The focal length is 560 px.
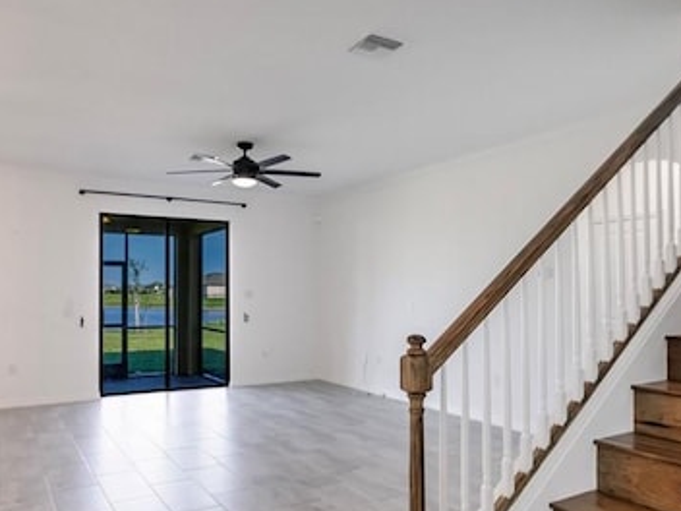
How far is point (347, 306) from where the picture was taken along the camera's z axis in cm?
769

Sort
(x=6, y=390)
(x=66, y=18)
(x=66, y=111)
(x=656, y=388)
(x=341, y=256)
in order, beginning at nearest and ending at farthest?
(x=656, y=388), (x=66, y=18), (x=66, y=111), (x=6, y=390), (x=341, y=256)

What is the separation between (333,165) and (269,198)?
5.95 feet

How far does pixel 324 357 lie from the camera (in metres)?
8.11

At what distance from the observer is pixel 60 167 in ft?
20.5

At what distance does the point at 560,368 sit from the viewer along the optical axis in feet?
6.80

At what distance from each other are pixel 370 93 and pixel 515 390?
2931mm

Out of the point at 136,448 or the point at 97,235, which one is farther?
the point at 97,235

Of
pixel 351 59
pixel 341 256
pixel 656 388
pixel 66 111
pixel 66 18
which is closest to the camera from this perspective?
pixel 656 388

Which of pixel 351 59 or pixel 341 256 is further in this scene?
pixel 341 256

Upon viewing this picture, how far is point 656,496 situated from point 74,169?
20.8ft

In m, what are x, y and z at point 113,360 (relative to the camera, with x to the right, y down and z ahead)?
(-3.29, 1.52, 7.74)

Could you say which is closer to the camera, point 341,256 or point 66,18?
point 66,18

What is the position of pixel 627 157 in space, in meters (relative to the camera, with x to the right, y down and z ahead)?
(1.15, -0.38, 2.36)

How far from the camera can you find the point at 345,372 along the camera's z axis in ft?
25.2

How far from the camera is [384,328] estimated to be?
7007mm

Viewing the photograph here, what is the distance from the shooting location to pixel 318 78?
3.82 meters

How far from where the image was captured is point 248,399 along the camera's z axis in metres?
6.52

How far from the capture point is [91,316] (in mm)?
6495

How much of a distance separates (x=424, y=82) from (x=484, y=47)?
1.90 feet

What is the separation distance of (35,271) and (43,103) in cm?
275

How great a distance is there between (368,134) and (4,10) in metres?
3.04

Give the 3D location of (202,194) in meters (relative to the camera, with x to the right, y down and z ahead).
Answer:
(-1.83, -0.78, 7.28)
